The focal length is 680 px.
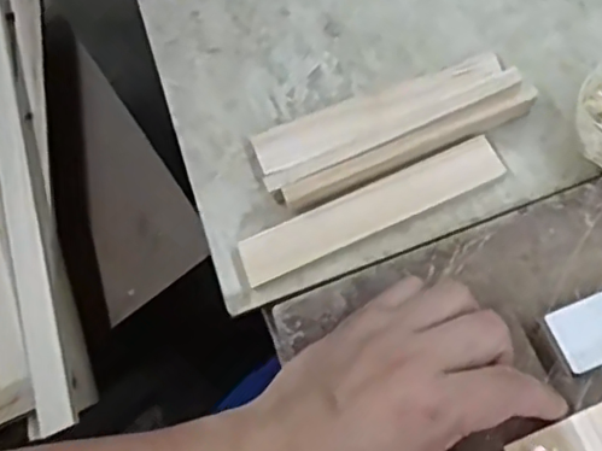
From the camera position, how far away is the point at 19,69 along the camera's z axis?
2.307 feet

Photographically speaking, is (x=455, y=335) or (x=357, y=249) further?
(x=357, y=249)

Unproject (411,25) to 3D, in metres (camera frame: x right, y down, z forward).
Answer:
(0.072, -0.129, 0.421)

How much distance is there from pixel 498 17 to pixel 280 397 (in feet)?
0.869

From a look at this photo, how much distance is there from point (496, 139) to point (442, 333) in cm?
13.7

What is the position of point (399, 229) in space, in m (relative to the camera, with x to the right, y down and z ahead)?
(0.058, 0.002, 0.388)

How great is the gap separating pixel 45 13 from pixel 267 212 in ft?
1.515

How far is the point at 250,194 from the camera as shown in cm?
40.8

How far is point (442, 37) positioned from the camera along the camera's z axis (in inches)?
16.44

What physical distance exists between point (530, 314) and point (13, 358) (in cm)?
45.7

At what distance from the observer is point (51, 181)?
69.0cm

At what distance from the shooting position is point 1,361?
62.8 cm

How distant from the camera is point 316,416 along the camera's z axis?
0.318m

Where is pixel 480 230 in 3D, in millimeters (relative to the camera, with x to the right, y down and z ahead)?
(102, 3, 378)

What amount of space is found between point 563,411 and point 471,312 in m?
0.071

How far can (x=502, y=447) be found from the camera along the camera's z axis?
34.5cm

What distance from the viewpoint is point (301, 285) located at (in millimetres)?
394

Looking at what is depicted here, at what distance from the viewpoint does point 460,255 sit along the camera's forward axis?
375mm

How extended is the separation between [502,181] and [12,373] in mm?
457
